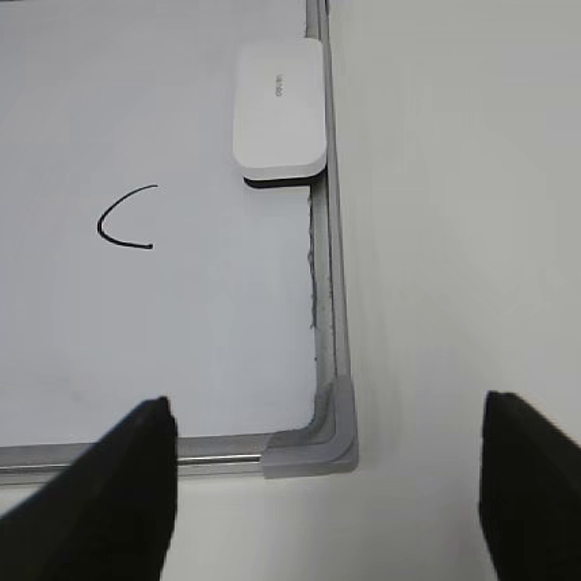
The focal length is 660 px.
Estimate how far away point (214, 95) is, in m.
0.50
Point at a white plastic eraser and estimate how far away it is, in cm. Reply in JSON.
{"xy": [279, 121], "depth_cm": 44.1}
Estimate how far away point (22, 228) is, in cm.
43.4
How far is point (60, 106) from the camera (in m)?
0.50
